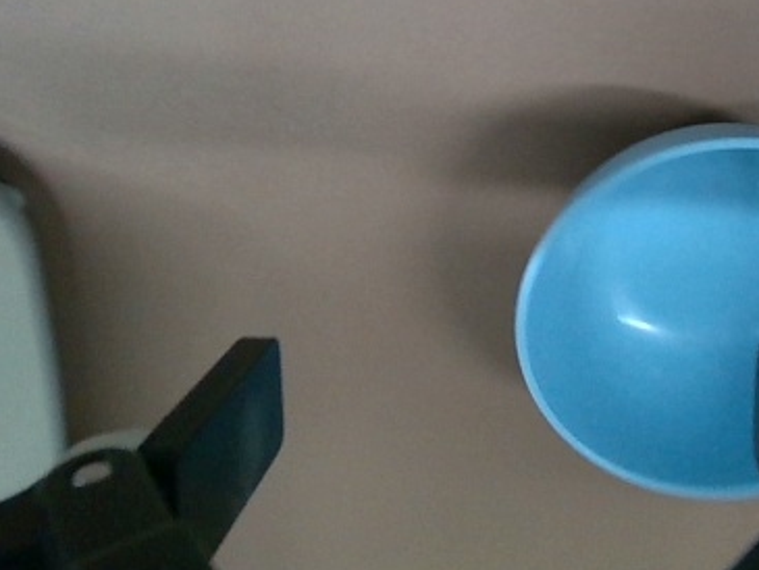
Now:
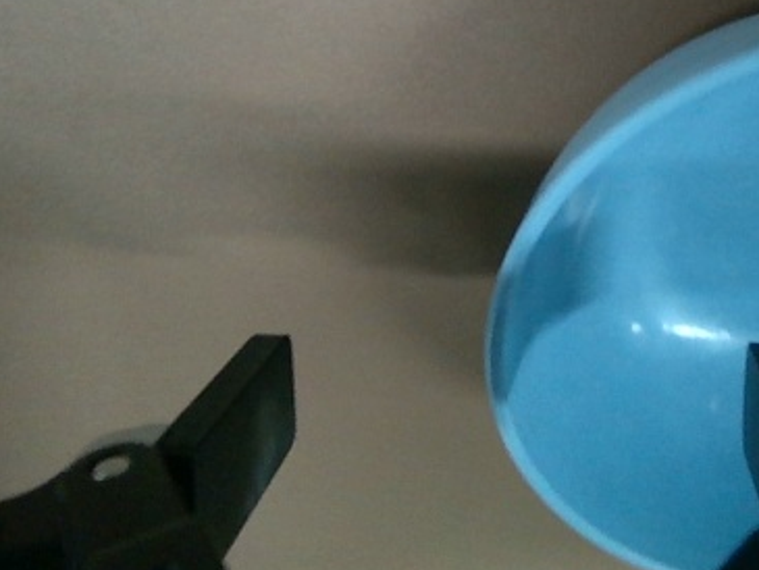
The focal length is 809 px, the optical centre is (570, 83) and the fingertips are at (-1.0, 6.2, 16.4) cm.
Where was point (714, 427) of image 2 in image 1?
[656, 387]
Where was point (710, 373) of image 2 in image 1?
[655, 351]
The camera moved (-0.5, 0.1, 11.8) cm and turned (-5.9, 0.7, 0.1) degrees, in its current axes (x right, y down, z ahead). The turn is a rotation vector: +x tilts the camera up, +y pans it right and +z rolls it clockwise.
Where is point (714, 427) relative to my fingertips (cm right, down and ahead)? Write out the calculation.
In image 1: (656, 387)
Lens distortion: small
Corrected for the turn = (656, 387) rotated by (5.9, -0.7, -0.1) degrees = (644, 295)
Shift in y = 295 - 427 = -132 px
Pixels from centre = 295 - 83 = 212 px
Depth = (focal length * move down - pixels from centre * move ahead) / shift = (809 * 0.1 - 212 * 11.8) / (-132) = (80.9 - 2501.6) / (-132) = -2420.7 / (-132) = 18.3 cm
Right of the camera = (x - centre x) * depth / focal length = (714 - 570) * 18.3 / 809 = 3.3 cm
Down from the camera = (y - centre y) * depth / focal length = (427 - 83) * 18.3 / 809 = 7.8 cm
From the fingertips = (right, down, depth) - fingertips = (3.3, 7.8, 18.3) - (-1.0, 6.2, 16.4) = (4.3, 1.6, 1.9) cm
Would closing now pinch that exact spot? no
